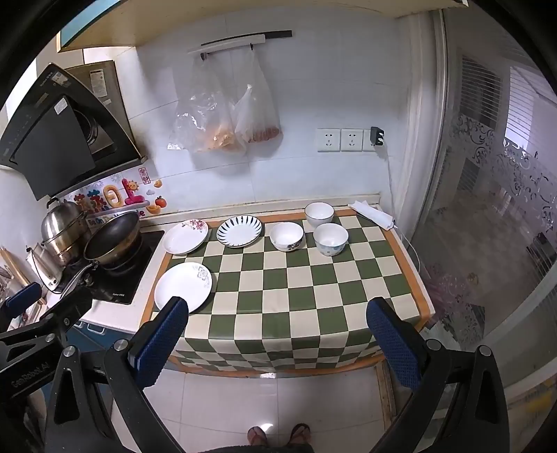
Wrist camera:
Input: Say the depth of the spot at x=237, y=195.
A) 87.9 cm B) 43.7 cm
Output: A) 87.9 cm
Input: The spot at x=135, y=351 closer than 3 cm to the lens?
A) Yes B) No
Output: B) No
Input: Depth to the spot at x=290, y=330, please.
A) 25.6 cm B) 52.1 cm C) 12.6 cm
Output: B) 52.1 cm
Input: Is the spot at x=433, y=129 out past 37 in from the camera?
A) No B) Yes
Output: A) No
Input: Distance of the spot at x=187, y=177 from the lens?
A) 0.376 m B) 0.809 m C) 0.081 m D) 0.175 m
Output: B) 0.809 m
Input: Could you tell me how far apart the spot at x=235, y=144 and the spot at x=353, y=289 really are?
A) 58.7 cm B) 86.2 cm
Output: A) 58.7 cm
